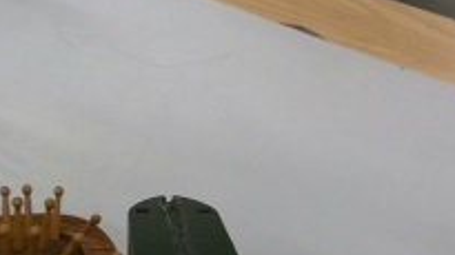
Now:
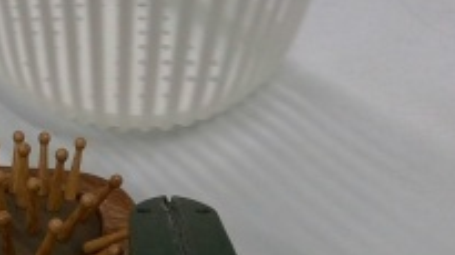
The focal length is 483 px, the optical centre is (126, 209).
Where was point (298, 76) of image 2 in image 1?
out of view
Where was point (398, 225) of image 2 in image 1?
hidden
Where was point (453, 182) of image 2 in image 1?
[67, 176]
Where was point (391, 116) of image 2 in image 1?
[28, 128]
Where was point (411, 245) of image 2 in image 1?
hidden
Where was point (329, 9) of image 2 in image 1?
out of view
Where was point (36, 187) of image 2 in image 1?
moved
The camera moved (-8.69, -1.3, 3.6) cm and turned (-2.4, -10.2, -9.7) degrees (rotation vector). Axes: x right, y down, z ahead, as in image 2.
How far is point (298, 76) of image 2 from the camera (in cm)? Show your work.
In image 1: out of view, so can't triangulate
Depth by eye ≈ 17.0 cm
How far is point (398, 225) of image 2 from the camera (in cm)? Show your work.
In image 1: hidden, so can't triangulate
Depth by eye ≈ 13.9 cm
